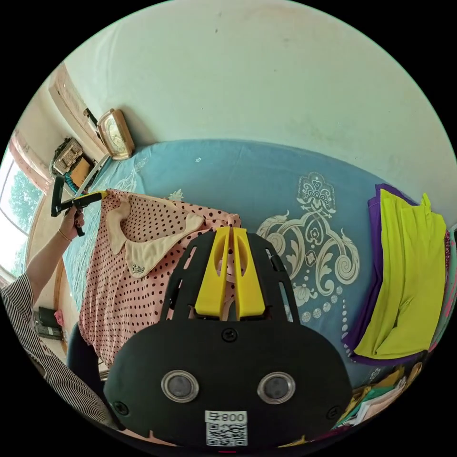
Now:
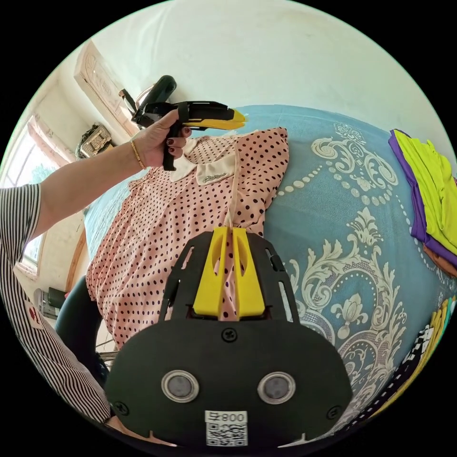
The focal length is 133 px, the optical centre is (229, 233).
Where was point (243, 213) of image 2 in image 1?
hidden
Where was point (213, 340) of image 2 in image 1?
on the gripper
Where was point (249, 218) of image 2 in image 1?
hidden
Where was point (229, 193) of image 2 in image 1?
hidden
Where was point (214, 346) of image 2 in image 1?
on the gripper
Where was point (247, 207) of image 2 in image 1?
hidden
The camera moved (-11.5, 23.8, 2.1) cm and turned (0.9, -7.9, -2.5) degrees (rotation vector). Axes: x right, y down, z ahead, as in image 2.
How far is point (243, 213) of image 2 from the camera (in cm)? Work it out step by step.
In image 1: hidden, so can't triangulate
Estimated depth ≈ 21.2 cm
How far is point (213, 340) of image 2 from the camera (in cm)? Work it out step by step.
In image 1: it moves with the camera, so can't triangulate
Estimated depth ≈ 4.2 cm
